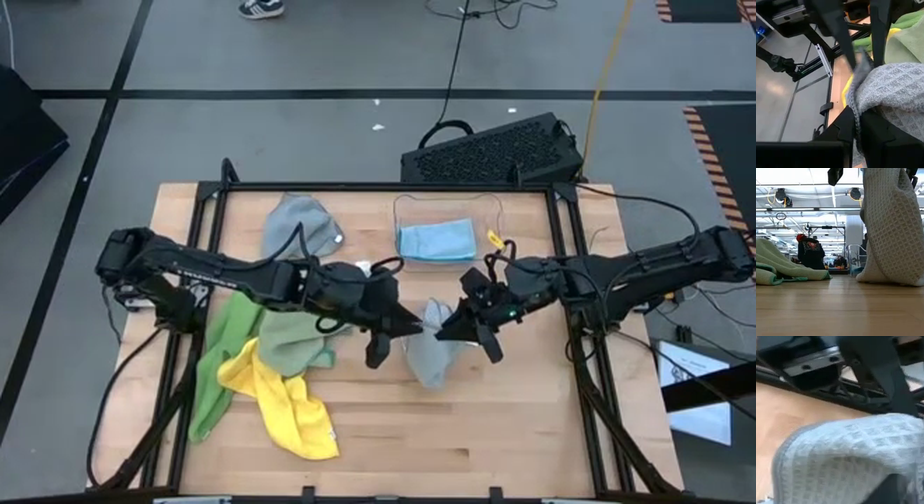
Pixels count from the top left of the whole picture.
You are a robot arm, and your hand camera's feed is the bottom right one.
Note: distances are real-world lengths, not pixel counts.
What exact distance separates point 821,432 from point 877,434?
2.5cm

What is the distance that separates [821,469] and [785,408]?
15.65 inches

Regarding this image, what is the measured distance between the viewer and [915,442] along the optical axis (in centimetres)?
10.9

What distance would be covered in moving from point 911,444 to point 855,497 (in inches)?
1.44

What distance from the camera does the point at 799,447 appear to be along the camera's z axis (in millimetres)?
116

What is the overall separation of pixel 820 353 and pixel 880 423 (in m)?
0.083

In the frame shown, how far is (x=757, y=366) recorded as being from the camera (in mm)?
557

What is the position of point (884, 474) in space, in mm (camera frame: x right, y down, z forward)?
(20, 24, 107)

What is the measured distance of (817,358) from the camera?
0.584ft

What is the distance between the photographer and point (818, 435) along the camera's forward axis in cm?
11.5

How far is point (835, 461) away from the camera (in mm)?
114

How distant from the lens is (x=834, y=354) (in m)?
0.174

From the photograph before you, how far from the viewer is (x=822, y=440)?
11.3cm

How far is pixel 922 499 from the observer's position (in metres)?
0.096

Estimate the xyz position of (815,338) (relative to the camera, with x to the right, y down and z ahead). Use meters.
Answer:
(-0.014, -0.053, 0.175)

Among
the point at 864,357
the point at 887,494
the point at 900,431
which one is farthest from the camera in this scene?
the point at 864,357

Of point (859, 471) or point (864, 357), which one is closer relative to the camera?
point (859, 471)

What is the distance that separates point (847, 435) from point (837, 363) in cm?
9.8

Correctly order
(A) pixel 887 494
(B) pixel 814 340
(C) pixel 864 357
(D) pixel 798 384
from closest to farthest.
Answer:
(A) pixel 887 494
(C) pixel 864 357
(B) pixel 814 340
(D) pixel 798 384

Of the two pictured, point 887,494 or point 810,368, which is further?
point 810,368

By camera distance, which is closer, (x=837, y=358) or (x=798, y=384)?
(x=837, y=358)

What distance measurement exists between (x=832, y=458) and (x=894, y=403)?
0.047 meters

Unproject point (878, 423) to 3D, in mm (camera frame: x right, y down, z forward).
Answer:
(18, 1, 115)
